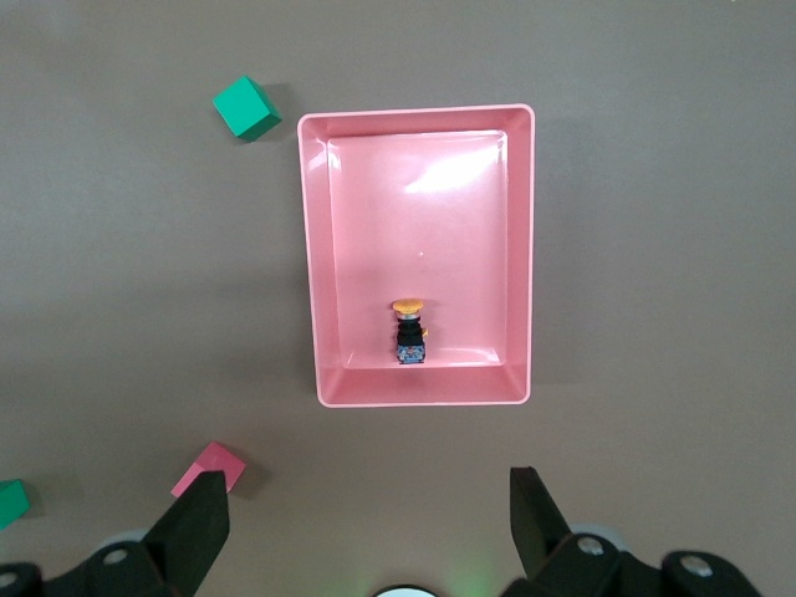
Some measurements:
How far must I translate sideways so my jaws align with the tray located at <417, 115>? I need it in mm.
right: 31
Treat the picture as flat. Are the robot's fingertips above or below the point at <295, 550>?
above
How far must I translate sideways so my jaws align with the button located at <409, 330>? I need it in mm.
right: 26
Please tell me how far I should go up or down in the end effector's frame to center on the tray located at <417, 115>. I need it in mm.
up: 211
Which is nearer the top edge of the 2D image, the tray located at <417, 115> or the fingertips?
the tray located at <417, 115>
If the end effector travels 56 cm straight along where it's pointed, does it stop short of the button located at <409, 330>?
no
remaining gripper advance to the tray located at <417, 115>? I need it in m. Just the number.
0.359
